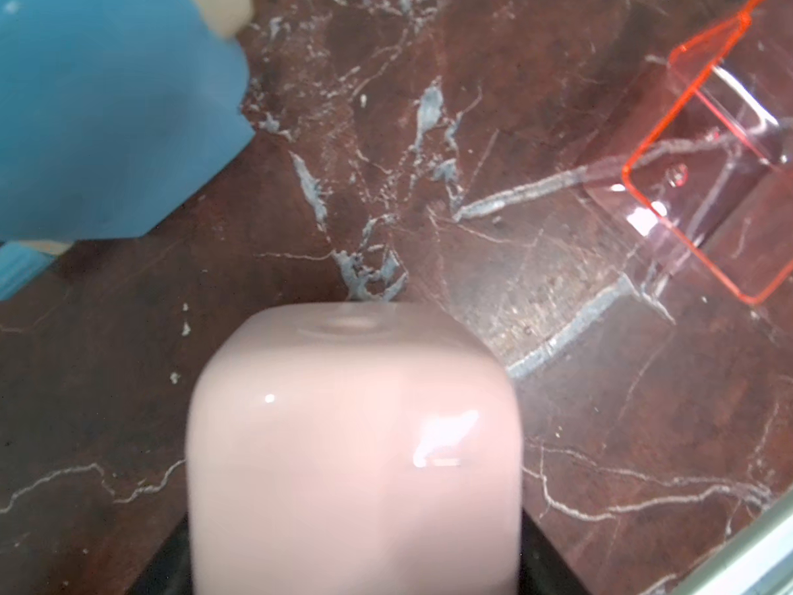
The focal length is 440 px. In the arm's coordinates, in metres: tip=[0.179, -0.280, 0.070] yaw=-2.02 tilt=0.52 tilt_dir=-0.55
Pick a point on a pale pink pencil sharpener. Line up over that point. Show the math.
Pale pink pencil sharpener: pixel (352, 477)
Going straight down, the gripper lands at: (356, 504)
Error right in the image ≈ -0.002 m
Error up in the image ≈ 0.017 m
Image right, in the arm's axes = (cos(yaw), sin(yaw)) = (cos(-2.02), sin(-2.02)) = (-0.434, -0.901)
Image up, in the arm's axes = (-sin(yaw), cos(yaw)) = (0.901, -0.434)
Move = error right · image right + error up · image up = -0.002 · (-0.434, -0.901) + 0.017 · (0.901, -0.434) = (0.016, -0.006) m
New position = tip + move = (0.179, -0.280) + (0.016, -0.006) = (0.195, -0.286) m
Distance to move = √(0.016² + (-0.006)²) = 0.017 m
Lined up already (within 0.02 m)? 0.017 < 0.02, so yes
